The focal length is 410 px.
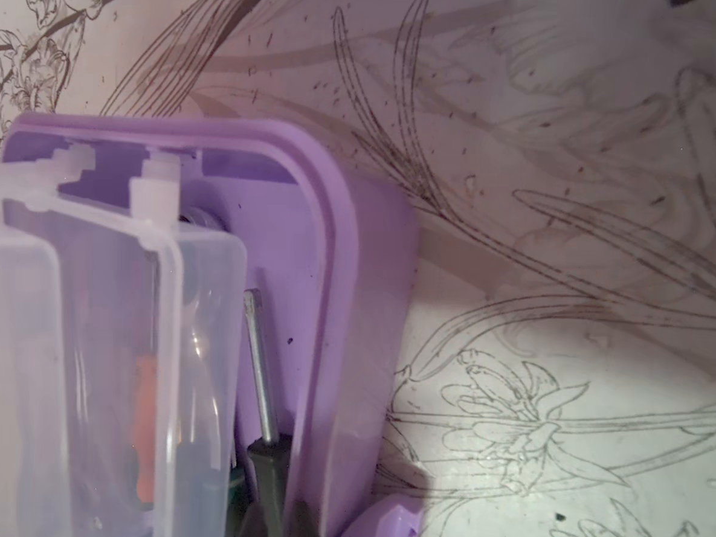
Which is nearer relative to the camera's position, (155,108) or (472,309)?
(472,309)

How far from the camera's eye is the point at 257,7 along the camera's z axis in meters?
0.164

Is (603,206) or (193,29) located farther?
(193,29)

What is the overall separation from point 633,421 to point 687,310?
1.23 inches

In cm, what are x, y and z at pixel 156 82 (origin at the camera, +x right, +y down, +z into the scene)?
(-10.0, -8.6, 19.2)

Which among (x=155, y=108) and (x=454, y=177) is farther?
(x=155, y=108)

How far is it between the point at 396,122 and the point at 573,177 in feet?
0.180

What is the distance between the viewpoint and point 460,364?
0.146m

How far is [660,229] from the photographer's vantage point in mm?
122

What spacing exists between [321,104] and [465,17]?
0.052m

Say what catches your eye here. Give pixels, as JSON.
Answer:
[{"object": "screwdriver", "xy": [259, 374]}]

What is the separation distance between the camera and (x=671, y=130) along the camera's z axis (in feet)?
0.394

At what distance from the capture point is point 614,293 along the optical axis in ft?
0.419

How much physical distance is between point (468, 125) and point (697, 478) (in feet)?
0.357

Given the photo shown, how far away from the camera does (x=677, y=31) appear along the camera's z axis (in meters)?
0.118

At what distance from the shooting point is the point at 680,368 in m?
0.124

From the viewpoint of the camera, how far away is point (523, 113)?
132 mm

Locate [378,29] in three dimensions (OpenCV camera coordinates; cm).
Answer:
(0.5, -7.4, 14.6)
